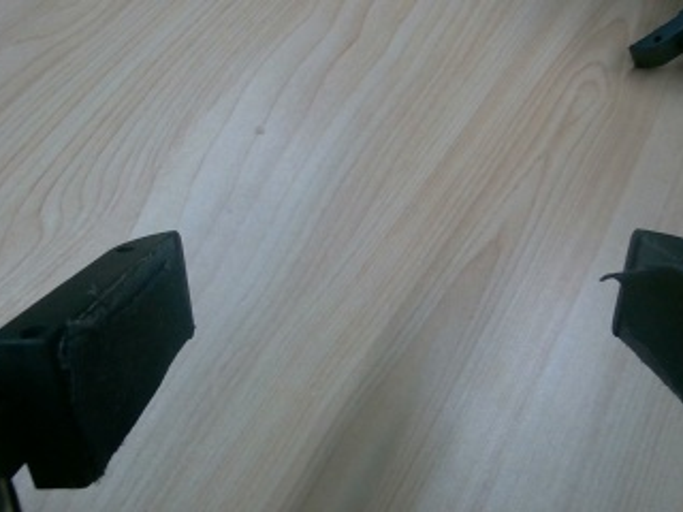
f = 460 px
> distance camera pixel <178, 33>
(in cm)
22.8 centimetres.
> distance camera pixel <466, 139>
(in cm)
20.7 centimetres.
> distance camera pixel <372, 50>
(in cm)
22.6 centimetres.
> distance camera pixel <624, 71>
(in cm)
22.5 centimetres.
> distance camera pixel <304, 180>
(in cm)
19.9 centimetres.
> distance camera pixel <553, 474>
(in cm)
15.7 centimetres.
